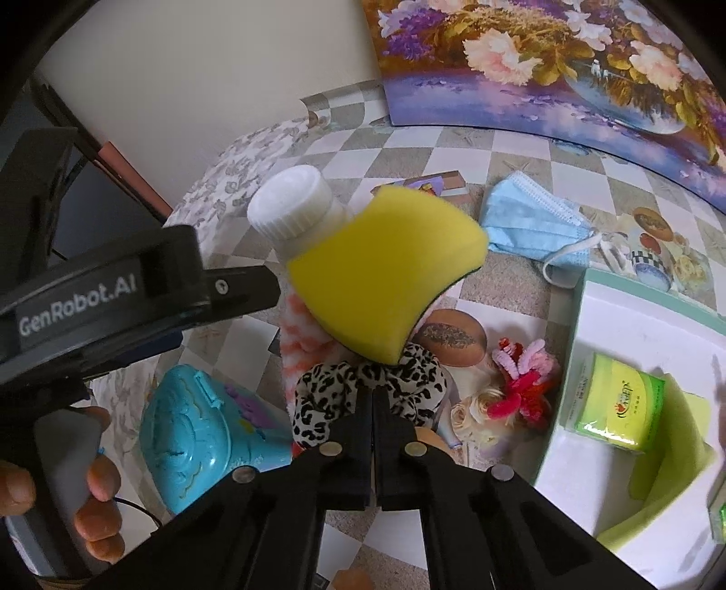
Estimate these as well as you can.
The front-to-back separation from the yellow sponge at (386, 272) back to the blue face mask at (531, 223) is four centimetres.
The front-to-back separation from the leopard-print scrunchie at (333, 392) back to the orange-white fuzzy cloth at (300, 336) is four centimetres.
From the lens, the pink pipe-cleaner flower at (522, 377) is about fourteen centimetres away.
A straight line from the orange-white fuzzy cloth at (300, 336) to the leopard-print scrunchie at (333, 392) would be five centimetres long.
The range from the camera to the white tray at (604, 318) is fourteen centimetres.
Between pixel (544, 303) and pixel (432, 225), the one closer to the camera is pixel (432, 225).
Between pixel (236, 393) and pixel (330, 86), the one that lies farther from the camera is pixel (330, 86).
Measured from the camera, pixel (599, 298) is fourteen centimetres away.
